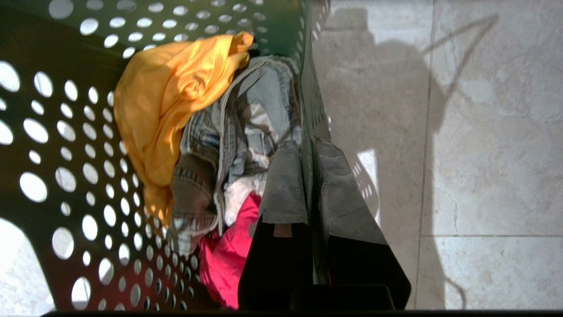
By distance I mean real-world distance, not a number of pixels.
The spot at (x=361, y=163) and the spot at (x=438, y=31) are 23.5 centimeters apart.
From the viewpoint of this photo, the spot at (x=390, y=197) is 48.8 centimeters away.
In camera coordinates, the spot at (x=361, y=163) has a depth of 48.2 centimeters.
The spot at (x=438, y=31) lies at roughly 43.5 centimeters from the camera.
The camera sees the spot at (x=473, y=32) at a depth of 43.0 centimeters.
